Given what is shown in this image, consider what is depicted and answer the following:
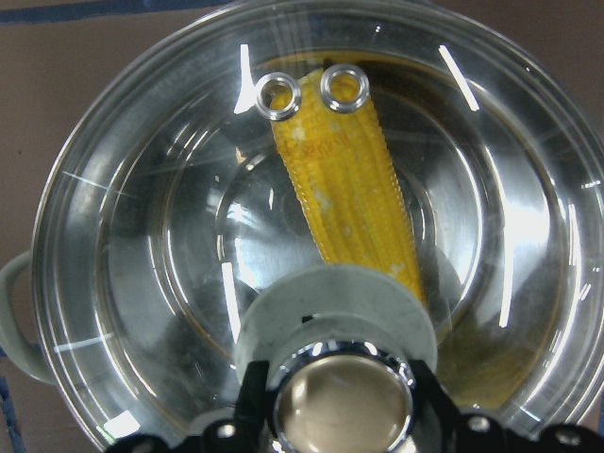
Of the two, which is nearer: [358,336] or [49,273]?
[358,336]

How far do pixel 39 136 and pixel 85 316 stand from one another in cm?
16.7

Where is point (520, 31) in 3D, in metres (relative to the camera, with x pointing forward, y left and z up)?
(0.273, -0.134, 0.121)

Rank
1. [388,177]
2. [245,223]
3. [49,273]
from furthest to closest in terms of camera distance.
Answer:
[245,223], [388,177], [49,273]

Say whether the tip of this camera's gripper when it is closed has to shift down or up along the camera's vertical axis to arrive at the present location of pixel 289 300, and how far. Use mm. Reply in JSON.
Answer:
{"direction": "up", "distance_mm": 34}

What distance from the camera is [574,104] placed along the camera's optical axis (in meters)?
0.166

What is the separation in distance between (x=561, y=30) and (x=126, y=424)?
0.330 metres

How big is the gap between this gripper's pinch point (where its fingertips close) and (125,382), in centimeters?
10.6

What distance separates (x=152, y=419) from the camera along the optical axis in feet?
0.672

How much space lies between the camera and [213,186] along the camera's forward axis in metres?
0.256

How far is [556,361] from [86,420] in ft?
0.693

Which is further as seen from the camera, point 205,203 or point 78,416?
point 205,203

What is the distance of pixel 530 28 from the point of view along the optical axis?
0.895 feet

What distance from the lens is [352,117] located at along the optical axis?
20.2 centimetres

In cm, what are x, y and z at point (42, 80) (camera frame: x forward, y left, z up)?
(28.5, 17.4, 9.4)

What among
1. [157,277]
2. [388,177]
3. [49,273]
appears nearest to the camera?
[49,273]

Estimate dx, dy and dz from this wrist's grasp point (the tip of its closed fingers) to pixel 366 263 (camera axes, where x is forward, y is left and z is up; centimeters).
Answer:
(5.8, -1.9, 4.0)

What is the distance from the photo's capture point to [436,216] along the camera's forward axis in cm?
26.4

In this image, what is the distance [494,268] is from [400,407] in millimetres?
150

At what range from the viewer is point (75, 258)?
18.8 centimetres

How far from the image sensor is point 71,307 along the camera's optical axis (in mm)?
188

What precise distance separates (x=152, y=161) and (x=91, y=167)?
3.1cm

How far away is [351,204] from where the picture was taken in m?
0.210

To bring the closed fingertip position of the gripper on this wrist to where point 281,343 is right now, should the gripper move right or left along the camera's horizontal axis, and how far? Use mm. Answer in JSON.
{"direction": "left", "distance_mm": 19}

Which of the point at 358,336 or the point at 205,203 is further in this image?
the point at 205,203

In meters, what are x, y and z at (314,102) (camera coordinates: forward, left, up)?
(0.200, -0.003, 0.055)

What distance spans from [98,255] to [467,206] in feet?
0.646
